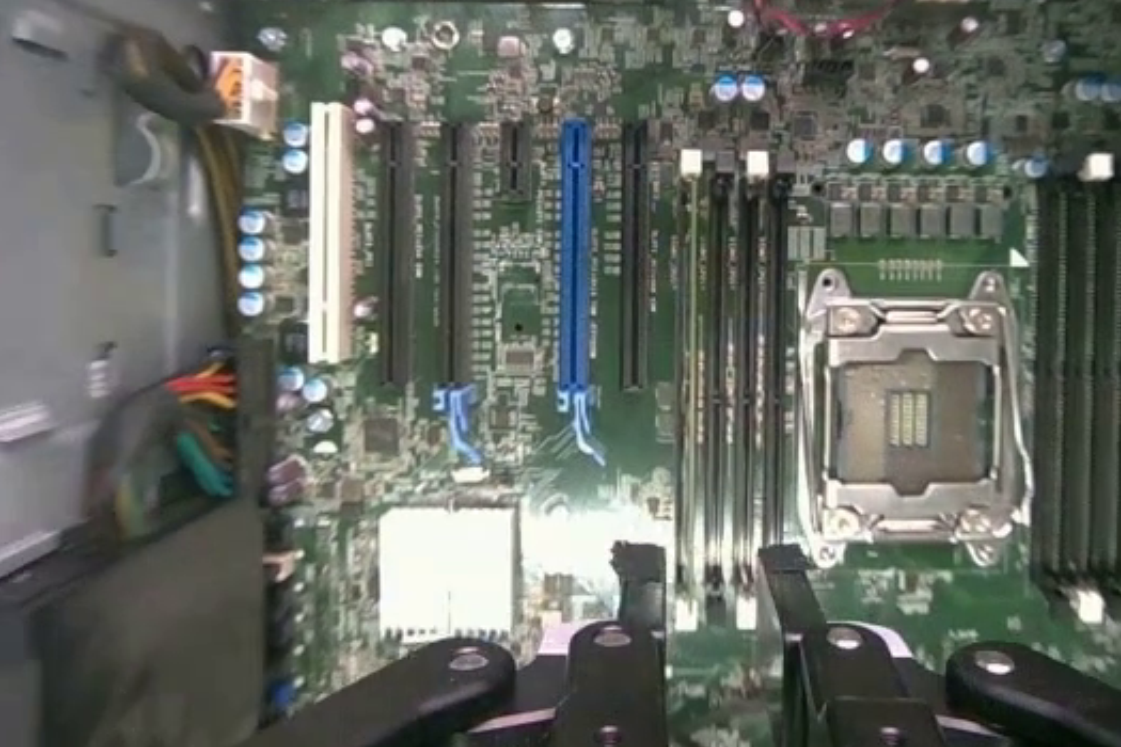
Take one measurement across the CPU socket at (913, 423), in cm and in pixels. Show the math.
Physical size ≈ 8.4 cm
Edges: (913, 299), (913, 541)
Apparent size = 541 − 299 = 242 px
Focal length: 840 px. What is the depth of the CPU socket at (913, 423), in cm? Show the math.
Distance from the camera = focal length × physical size ÷ apparent size = 840 × 8.4 ÷ 242 = 29.2 cm
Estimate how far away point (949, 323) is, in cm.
29.2
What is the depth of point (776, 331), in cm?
29.3
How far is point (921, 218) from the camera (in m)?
0.288
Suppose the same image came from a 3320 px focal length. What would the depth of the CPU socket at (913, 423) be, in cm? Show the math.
Distance from the camera = focal length × physical size ÷ apparent size = 3320 × 8.4 ÷ 242 = 115.2 cm
